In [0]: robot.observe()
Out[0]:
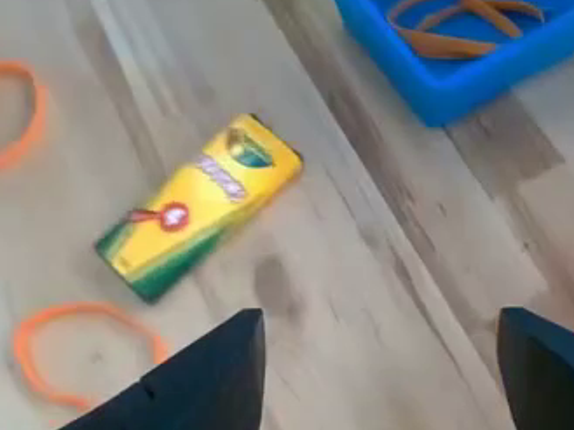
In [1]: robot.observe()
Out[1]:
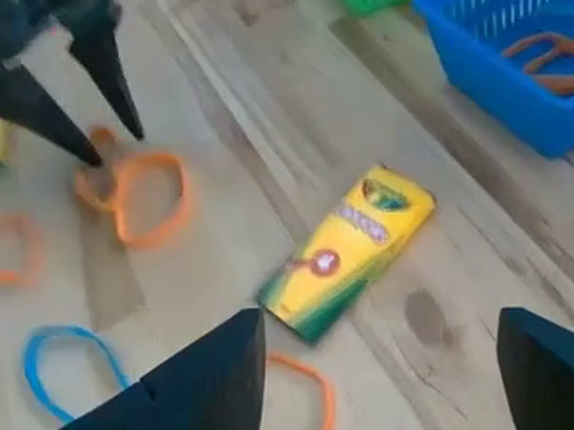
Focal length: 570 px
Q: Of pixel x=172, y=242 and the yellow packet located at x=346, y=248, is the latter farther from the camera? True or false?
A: false
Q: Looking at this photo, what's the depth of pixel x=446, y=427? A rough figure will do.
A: 23 centimetres
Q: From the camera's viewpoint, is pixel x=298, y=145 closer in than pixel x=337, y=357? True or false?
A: false
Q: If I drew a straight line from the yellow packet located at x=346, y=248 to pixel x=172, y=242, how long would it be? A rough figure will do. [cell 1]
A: 10 centimetres
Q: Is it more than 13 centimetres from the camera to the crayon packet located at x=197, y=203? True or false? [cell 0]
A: true
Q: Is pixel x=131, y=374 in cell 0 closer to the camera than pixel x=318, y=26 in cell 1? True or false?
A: true
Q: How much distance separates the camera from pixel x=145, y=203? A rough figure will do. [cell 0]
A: 27 centimetres
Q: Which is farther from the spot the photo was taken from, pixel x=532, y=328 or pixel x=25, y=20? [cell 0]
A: pixel x=25, y=20
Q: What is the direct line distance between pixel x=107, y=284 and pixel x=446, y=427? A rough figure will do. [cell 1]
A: 19 centimetres
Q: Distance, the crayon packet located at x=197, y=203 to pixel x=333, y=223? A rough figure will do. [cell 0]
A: 6 centimetres
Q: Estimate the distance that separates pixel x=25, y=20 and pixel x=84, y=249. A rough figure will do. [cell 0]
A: 16 centimetres
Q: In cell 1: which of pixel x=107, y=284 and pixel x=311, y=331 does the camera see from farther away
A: pixel x=107, y=284
